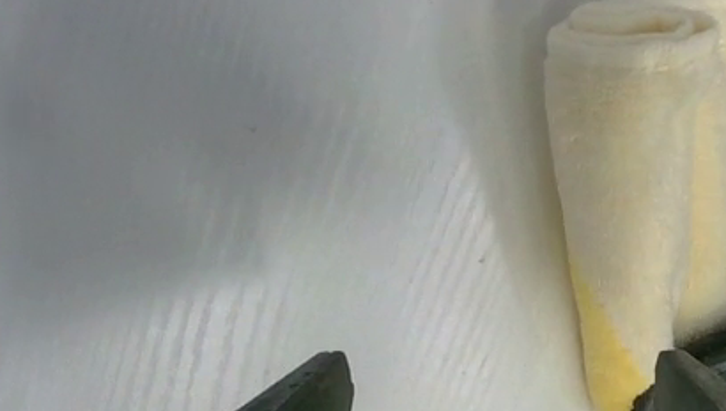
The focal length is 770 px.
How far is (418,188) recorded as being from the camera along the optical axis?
0.18 m

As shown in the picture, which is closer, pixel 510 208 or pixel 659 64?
pixel 659 64

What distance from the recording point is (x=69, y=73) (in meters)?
0.15

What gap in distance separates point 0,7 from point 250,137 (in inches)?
1.84

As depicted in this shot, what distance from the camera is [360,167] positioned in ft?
0.58

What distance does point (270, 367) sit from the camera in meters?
0.18

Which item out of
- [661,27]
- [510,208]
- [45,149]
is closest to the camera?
[45,149]

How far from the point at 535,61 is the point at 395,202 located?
0.159 ft

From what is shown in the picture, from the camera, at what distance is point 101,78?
15.2cm

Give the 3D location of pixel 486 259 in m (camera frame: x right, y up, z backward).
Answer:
(0.032, -0.014, -0.197)

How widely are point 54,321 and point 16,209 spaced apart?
0.02m

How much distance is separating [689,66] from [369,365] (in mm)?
105

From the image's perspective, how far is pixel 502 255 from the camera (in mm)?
199

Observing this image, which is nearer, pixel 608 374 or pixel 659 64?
pixel 659 64

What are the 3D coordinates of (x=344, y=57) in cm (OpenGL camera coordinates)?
(-0.3, 3.1, -16.7)

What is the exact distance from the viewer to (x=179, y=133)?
16.0 centimetres

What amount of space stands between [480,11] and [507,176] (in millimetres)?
41

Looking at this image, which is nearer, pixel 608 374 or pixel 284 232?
pixel 284 232

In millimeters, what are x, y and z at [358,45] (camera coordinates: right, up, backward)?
(0, 34, -168)

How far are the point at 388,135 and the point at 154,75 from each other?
5.0 centimetres

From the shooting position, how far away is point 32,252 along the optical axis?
0.515ft

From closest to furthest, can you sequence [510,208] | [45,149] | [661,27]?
[45,149], [661,27], [510,208]

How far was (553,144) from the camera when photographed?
0.610 ft
